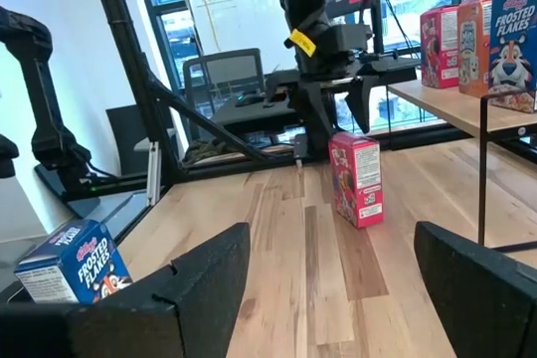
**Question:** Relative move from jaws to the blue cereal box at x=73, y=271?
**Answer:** Looks like 8.6 in to the left, 4.8 in down and 5.5 in forward.

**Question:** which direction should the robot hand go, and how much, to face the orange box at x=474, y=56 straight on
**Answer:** Just 8.5 in to the right and 2.3 in up.

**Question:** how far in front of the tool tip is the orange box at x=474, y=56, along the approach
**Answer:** 14.5 in ahead.

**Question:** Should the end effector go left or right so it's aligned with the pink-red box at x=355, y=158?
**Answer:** For the pink-red box at x=355, y=158, it's right.

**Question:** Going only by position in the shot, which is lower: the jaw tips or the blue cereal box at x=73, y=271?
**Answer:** The blue cereal box at x=73, y=271 is lower in the shot.

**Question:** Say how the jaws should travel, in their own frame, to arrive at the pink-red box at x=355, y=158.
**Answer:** In the end effector's own frame, reaching the pink-red box at x=355, y=158 takes a move of 2.1 in to the right, 2.7 in down and 12.2 in forward.

